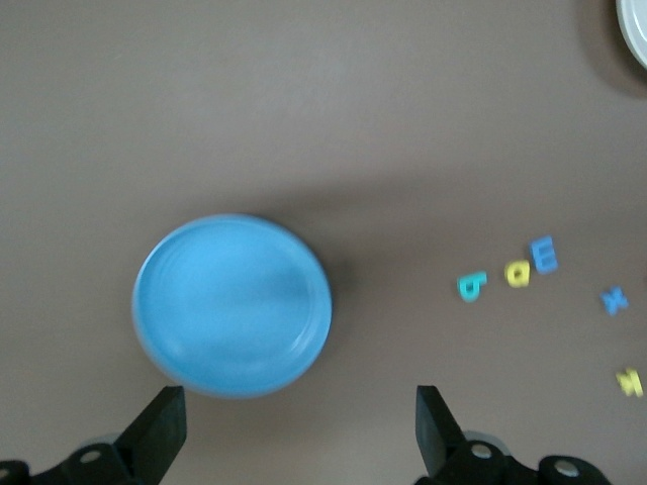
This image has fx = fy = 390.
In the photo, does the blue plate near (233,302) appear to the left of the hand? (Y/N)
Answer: Y
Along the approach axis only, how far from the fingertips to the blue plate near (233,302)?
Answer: Moving straight along its axis, the tool tip reaches the level of the blue plate near (233,302) after 24.9 cm.
